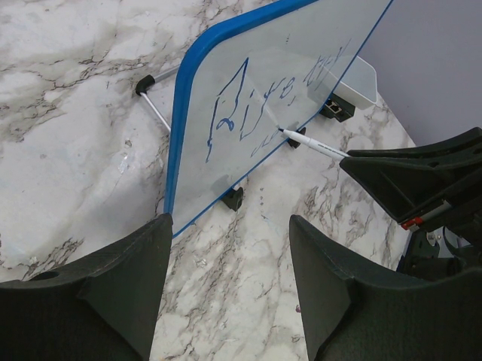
[request] Is the marker near (325, 150) in the direction the gripper goes when it moves right in the camera image?
[reply] yes
[request] Should someone behind the camera, looking the same way, grab the marker near (325, 150) with their left or right hand if they want to reach across their body?
[reply] left
